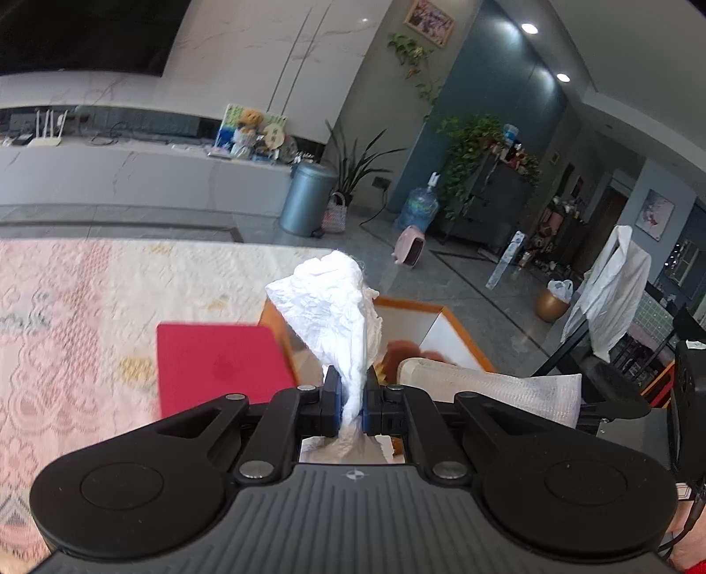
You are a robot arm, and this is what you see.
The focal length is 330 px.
Q1. From where this photo was taken, how far away is the surface at (387, 280)? Answer in a sentence.
A1. The camera is separated from the surface at (387, 280) by 1.83m.

Q2. For this photo, is the surface at (324, 158) or the orange box located at (458, 326) closer to the camera? Answer in a sentence.
A2. From the camera's viewpoint, the closer of the surface at (324, 158) and the orange box located at (458, 326) is the orange box located at (458, 326).

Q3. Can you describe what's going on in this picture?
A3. A black two-fingered gripper is holding a crumpled white piece of material above an open box with orange edges, next to a flat red square object. Behind it is a home interior with a dark screen on a marble-look wall, green plants, and a white cloth draped over a chair.

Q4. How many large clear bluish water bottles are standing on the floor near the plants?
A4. There is one large water bottle on the floor there.

Q5. Now determine: the crumpled white tissue located at (333, 309) or the red lid located at (216, 362), which is farther from the camera? Answer in a sentence.
A5. As for the crumpled white tissue located at (333, 309) and the red lid located at (216, 362), the farther away is the red lid.

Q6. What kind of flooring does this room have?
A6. Shiny grey tiles with dark strips

